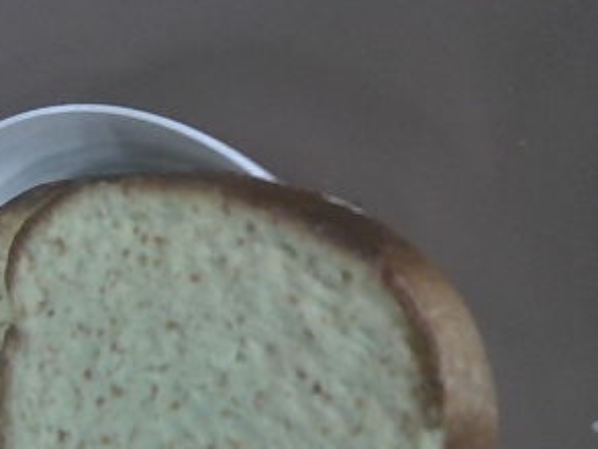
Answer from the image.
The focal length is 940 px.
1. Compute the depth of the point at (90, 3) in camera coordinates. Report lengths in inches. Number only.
10.9
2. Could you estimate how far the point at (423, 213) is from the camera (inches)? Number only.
9.4
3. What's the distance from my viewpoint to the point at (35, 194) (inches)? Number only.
9.8
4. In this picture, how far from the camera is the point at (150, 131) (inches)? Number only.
10.1
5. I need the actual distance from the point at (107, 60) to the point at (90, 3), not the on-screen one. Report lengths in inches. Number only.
0.7
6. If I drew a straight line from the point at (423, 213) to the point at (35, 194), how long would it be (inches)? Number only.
4.0
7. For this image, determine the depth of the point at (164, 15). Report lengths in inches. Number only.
10.4
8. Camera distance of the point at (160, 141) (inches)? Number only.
10.1
